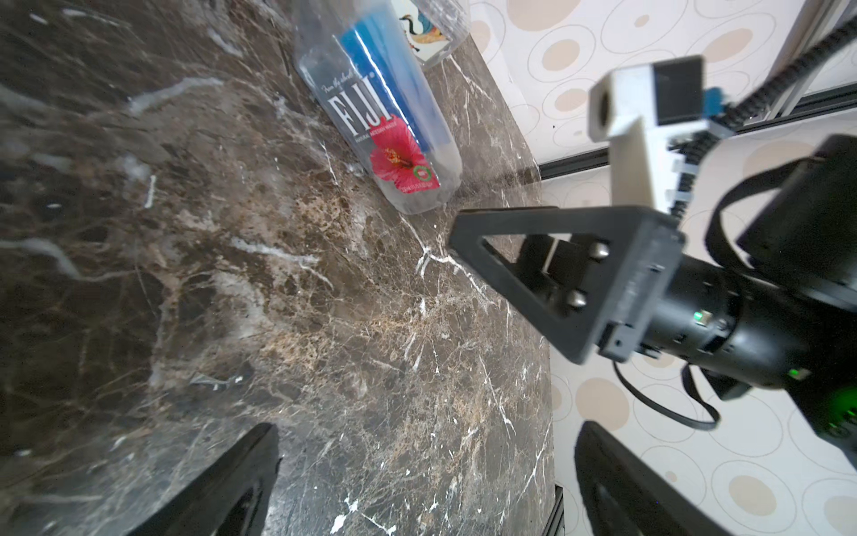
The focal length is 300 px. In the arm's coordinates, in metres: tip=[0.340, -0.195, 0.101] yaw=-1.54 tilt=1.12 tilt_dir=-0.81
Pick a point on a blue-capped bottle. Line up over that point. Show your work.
Blue-capped bottle: at (358, 68)
Where the gripper would land: (259, 403)
Error right in the picture ≈ 0.013 m
Error up in the picture ≈ 0.157 m
Picture right, in the arm's axes = (cos(yaw), sin(yaw)) = (cos(-1.54), sin(-1.54)) = (0.031, -1.000)
Picture up, in the arm's axes = (-sin(yaw), cos(yaw)) = (1.000, 0.031)
Move = error right * picture right + error up * picture up = 0.013 * (0.031, -1.000) + 0.157 * (1.000, 0.031) = (0.157, -0.008) m
New position = tip + move = (0.340, -0.195) + (0.157, -0.008) = (0.497, -0.203) m
Length of the move = sqrt(0.157^2 + (-0.008)^2) = 0.157 m
Lined up before moving (within 0.02 m)? 0.157 >= 0.02, so no
